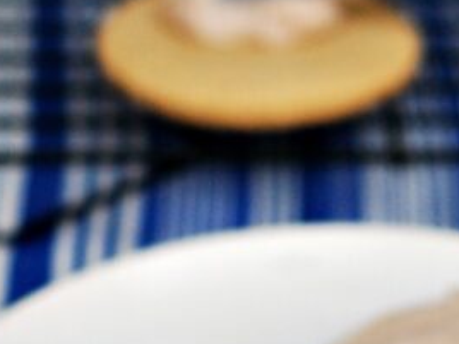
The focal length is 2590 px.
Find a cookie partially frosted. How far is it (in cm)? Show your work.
Position in the image: (257, 64)
Edges: (100, 60), (418, 64)
Span in pixels = √((418 - 100)² + (64 - 60)²) = 318 px
True span ≈ 7.8 cm
Depth = focal length · true span / span in pixels = 2590 · 7.8 / 318 = 63.5 cm
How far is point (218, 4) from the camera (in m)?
0.648
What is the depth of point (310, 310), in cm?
55.2
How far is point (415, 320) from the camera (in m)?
0.531
